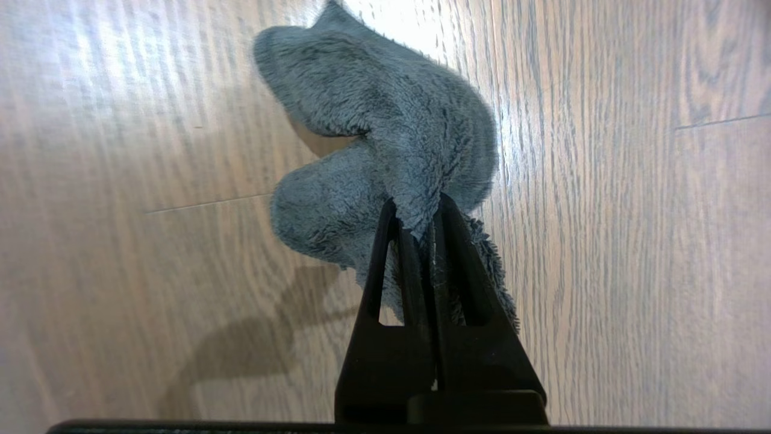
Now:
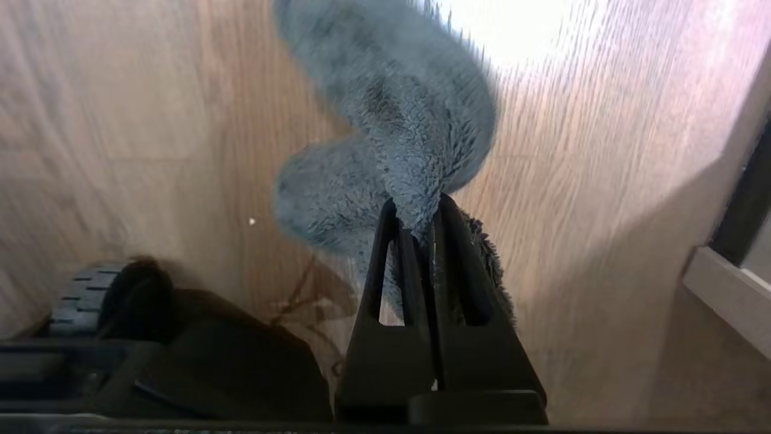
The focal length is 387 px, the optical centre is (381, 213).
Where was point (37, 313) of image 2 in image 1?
out of view
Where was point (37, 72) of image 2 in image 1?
out of view
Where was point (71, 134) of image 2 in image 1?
out of view
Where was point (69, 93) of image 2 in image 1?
out of view
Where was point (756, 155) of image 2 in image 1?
out of view
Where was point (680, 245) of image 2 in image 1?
out of view
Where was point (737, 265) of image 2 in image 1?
out of view
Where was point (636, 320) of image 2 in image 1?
out of view
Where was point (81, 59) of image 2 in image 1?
out of view
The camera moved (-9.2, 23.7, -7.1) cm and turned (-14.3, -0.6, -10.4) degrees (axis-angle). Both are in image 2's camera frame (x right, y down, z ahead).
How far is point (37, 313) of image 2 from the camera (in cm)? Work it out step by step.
Same point in image 1: out of view, so can't triangulate
Depth ~ 55.5 cm
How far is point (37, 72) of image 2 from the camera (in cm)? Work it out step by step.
Same point in image 1: out of view, so can't triangulate
Depth ~ 41.3 cm
